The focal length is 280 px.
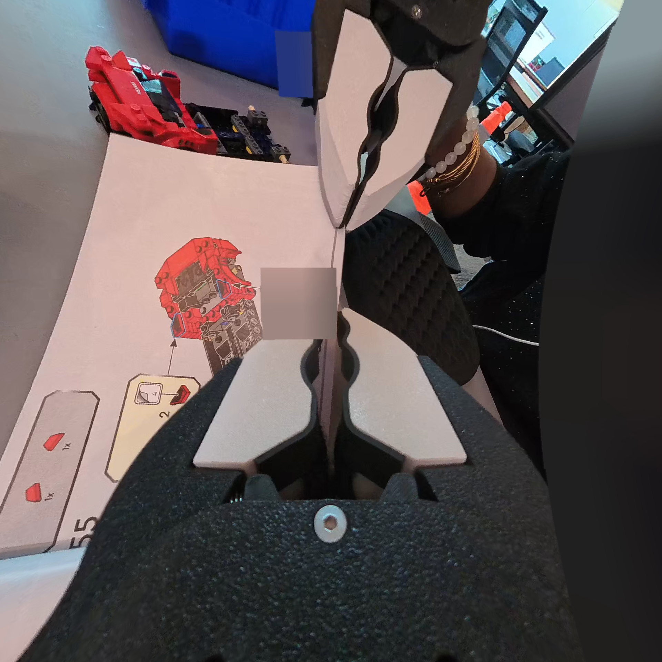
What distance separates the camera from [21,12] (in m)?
0.19

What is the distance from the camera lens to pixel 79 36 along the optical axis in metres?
0.20

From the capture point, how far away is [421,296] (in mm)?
240

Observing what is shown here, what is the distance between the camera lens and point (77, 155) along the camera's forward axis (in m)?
0.16

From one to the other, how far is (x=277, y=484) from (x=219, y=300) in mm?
122

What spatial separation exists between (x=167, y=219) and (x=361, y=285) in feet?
0.45

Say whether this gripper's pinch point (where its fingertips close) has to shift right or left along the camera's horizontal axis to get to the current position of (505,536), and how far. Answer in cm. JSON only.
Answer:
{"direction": "right", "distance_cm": 3.2}

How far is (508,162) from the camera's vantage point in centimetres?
277.9

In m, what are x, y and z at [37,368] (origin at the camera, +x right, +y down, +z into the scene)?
(-0.120, 0.015, 0.114)

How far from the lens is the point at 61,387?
115mm

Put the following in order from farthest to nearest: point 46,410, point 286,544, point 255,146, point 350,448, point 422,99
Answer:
point 255,146 > point 422,99 > point 46,410 > point 350,448 > point 286,544

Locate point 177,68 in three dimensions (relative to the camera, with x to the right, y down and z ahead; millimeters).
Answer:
(-136, -231, 245)

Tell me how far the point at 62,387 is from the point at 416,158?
19.6 cm

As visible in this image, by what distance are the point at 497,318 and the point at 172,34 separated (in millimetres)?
393

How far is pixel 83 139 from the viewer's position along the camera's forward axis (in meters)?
0.17

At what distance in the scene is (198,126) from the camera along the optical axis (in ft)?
0.67

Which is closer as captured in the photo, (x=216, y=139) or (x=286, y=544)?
(x=286, y=544)

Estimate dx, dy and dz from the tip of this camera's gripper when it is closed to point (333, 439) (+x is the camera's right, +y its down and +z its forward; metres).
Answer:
(0.002, 0.072, 0.019)

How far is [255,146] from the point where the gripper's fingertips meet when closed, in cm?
18.2

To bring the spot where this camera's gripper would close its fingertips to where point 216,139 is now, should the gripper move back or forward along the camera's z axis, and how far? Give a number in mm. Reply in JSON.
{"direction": "forward", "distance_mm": 44}

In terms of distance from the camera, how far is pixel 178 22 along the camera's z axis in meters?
0.23

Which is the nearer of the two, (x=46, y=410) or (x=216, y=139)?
(x=46, y=410)

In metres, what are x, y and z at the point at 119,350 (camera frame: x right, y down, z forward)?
(-0.099, 0.009, 0.131)

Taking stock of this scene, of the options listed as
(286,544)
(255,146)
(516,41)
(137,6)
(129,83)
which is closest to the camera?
(286,544)

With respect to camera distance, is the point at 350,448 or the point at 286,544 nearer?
the point at 286,544

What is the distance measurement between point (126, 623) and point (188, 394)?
0.10m

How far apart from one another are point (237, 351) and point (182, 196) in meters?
0.11
